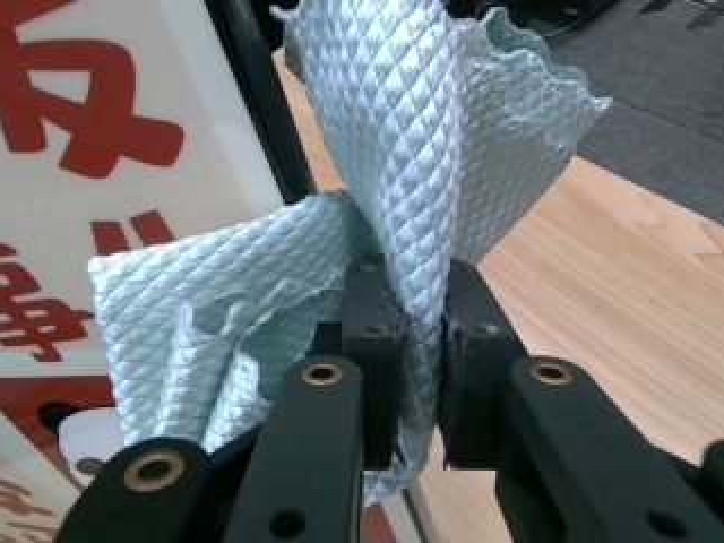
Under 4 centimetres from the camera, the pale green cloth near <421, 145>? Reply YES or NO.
NO.
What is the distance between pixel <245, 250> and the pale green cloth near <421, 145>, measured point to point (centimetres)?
Close to 3.7 centimetres.
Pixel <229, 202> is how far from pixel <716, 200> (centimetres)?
Approximately 118.2 centimetres.
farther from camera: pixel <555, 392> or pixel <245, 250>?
Pixel <245, 250> is deeper.
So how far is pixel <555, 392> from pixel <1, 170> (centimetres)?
Around 11.6 centimetres.
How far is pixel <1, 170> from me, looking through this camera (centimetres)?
Approximately 10.4 centimetres.
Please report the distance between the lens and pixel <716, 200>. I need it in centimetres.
Looks like 99.2 centimetres.
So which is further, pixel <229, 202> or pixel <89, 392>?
Pixel <89, 392> is further away.
